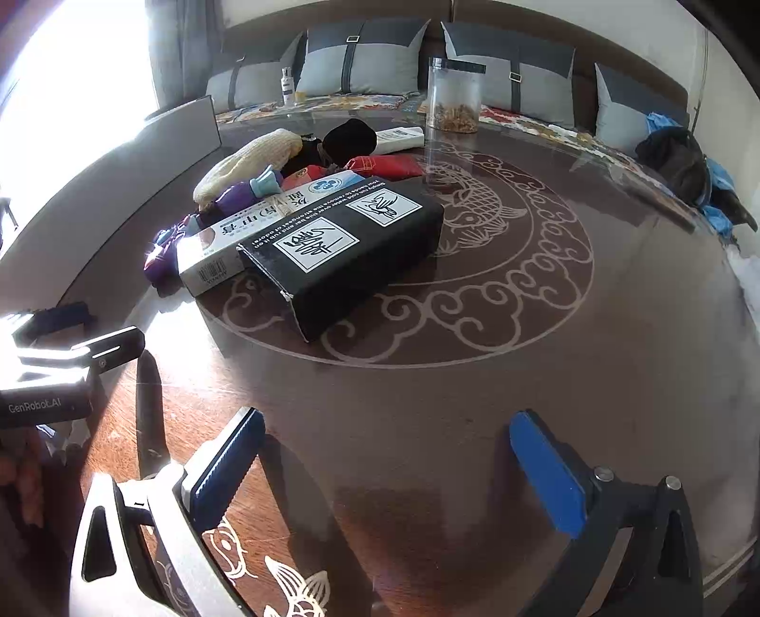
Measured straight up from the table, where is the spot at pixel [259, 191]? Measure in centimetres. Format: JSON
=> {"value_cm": 3.0}
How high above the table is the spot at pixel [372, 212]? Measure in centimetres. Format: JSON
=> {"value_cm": 3.4}
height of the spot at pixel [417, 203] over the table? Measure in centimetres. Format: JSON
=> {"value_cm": 3.3}
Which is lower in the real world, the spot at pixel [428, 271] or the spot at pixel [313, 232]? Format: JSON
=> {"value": "spot at pixel [428, 271]"}
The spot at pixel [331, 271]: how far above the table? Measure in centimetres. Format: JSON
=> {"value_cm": 3.2}
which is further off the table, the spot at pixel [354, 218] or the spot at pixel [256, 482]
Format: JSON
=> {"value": "spot at pixel [354, 218]"}
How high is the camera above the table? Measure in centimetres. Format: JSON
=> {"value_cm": 11.6}
